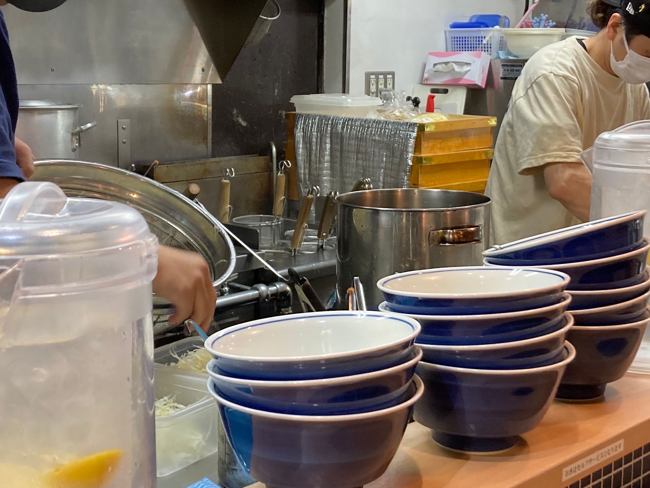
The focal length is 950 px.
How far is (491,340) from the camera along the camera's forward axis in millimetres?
1029

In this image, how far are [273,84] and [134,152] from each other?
0.92 meters

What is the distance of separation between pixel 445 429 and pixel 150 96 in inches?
124

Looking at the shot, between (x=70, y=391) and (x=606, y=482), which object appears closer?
(x=70, y=391)

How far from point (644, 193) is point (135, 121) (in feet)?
9.43

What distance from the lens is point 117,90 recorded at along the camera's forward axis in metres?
3.85

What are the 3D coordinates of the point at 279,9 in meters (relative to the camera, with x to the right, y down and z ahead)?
(-0.22, -1.11, 4.45)

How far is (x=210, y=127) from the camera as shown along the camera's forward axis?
428 centimetres

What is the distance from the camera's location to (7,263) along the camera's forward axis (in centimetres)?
62

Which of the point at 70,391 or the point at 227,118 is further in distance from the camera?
the point at 227,118

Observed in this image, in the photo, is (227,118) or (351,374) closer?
(351,374)

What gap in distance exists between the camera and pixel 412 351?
0.94 metres

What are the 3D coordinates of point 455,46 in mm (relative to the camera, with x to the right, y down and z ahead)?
(772, -1168, 5589)

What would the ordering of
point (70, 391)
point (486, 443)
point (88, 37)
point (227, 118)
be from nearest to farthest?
1. point (70, 391)
2. point (486, 443)
3. point (88, 37)
4. point (227, 118)

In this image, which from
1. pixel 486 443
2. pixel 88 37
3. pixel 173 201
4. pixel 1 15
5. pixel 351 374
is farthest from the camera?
pixel 88 37

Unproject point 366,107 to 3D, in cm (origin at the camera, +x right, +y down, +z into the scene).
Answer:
(19, -63, 439)

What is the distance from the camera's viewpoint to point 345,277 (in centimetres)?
207

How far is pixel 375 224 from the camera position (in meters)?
1.94

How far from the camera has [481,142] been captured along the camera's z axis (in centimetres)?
447

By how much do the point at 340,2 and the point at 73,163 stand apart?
2.55 metres

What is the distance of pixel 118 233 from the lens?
0.66 metres

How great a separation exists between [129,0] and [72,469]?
3398mm

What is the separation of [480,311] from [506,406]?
0.11 m
